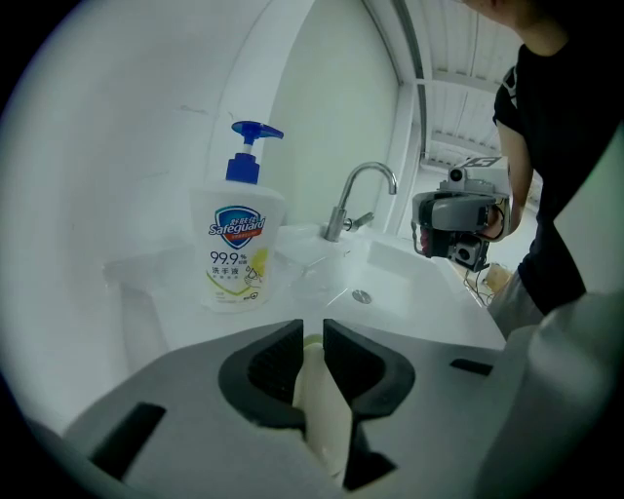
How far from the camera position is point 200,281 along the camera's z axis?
13.2cm

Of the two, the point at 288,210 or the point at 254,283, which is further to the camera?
the point at 288,210

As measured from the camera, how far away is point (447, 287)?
1.262 feet

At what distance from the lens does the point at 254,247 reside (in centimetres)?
13.6

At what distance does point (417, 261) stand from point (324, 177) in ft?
1.956

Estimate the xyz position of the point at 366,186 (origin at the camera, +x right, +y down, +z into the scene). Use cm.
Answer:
(46.4, -53.3, 117.5)

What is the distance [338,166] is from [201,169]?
70.1 centimetres

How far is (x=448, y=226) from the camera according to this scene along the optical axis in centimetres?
10.3

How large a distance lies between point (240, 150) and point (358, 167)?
1.038 feet

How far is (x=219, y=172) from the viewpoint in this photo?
7.75 inches

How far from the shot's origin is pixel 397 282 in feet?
1.964

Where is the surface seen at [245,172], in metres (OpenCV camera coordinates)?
(-0.059, -0.067, 0.115)

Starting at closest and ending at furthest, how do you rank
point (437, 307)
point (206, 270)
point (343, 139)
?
point (206, 270) < point (437, 307) < point (343, 139)

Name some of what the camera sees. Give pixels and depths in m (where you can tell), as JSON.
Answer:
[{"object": "clear tray", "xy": [315, 275]}, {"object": "white soap dispenser", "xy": [240, 248], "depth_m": 0.127}, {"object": "chrome faucet", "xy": [335, 223], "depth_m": 0.452}]

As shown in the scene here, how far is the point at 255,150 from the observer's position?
0.736 ft

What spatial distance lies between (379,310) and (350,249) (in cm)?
22.1

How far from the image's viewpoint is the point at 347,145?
708 mm

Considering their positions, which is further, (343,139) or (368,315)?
(343,139)
